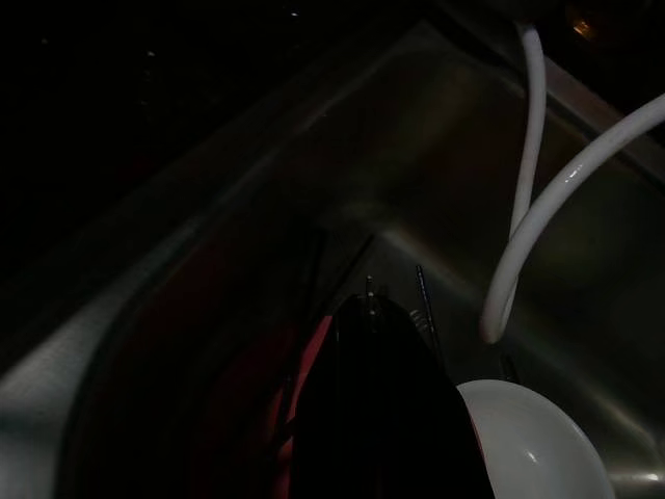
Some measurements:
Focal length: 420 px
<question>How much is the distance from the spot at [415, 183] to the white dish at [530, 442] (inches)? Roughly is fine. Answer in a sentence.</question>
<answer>The spot at [415, 183] and the white dish at [530, 442] sit about 9 inches from each other.</answer>
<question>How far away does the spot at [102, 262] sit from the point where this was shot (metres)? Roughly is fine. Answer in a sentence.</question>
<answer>Measured from the camera, the spot at [102, 262] is 0.12 metres away.</answer>
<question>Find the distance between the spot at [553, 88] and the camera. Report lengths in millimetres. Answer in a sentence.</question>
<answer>Relative to the camera, the spot at [553, 88] sits at a depth of 277 millimetres.</answer>
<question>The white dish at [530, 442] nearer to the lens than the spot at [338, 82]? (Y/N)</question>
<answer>N</answer>
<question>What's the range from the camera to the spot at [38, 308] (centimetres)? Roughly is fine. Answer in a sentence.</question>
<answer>In camera coordinates, the spot at [38, 308] has a depth of 11 centimetres.</answer>
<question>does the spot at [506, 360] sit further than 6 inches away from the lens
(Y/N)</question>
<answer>Y</answer>
